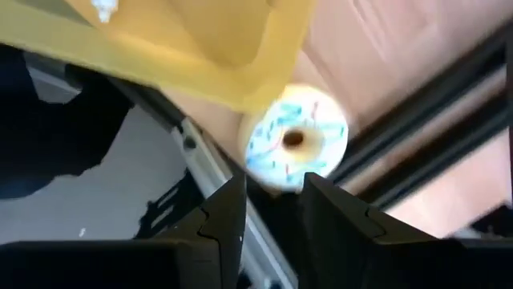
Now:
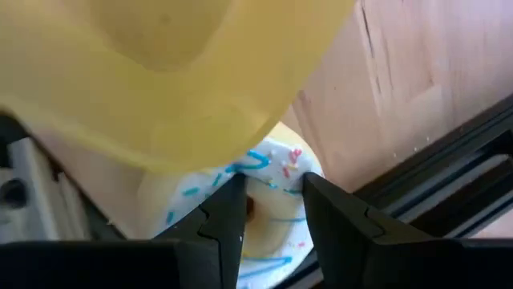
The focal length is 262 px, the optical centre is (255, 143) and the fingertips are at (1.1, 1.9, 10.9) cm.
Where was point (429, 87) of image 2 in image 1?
[425, 25]
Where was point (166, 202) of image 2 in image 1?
[249, 137]
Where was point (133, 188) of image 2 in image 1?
[237, 126]
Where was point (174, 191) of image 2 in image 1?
[253, 129]
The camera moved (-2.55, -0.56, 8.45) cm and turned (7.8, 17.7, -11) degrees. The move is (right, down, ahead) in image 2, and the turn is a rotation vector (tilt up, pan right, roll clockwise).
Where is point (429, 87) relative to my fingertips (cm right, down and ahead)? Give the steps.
In image 1: (425, 25)
Lens distortion: small
Corrected for the turn = (425, 25) rotated by (-7.8, -17.7, 11) degrees = (335, 100)
Shift in x = 335 − 429 = -94 px
Pixels from centre = 335 − 255 = 80 px
Depth = (focal length × move right − pixels from centre × move ahead) / shift = (262 × (-2.55) − 80 × 8.45) / (-94) = (-668.1 − 676) / (-94) = -1344.1 / (-94) = 14.3 cm
Right of the camera = (x − centre x) × depth / focal length = (429 − 255) × 14.3 / 262 = 9.5 cm
Down from the camera = (y − centre y) × depth / focal length = (87 − 143) × 14.3 / 262 = -3.1 cm
From the fingertips = (right, down, depth) − fingertips = (9.5, -3.1, 14.3) − (1.1, 1.9, 10.9) = (8.4, -5.0, 3.4) cm
Would closing now pinch that exact spot? no
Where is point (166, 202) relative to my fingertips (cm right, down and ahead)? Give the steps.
In image 1: (249, 137)
Lens distortion: small
Corrected for the turn = (249, 137) rotated by (-7.8, -17.7, 11) degrees = (163, 164)
Shift in y = 164 − 202 = -38 px
Pixels from centre = 164 − 143 = 21 px
Depth = (focal length × move down − pixels from centre × move ahead) / shift = (262 × (-0.56) − 21 × 8.45) / (-38) = (-146.72 − 177.45) / (-38) = -324.17 / (-38) = 8.5 cm
Right of the camera = (x − centre x) × depth / focal length = (166 − 255) × 8.5 / 262 = -2.9 cm
Down from the camera = (y − centre y) × depth / focal length = (202 − 143) × 8.5 / 262 = 1.9 cm
From the fingertips = (right, down, depth) − fingertips = (-2.9, 1.9, 8.5) − (1.1, 1.9, 10.9) = (-4.0, 0.0, -2.4) cm
Would closing now pinch that exact spot? maybe
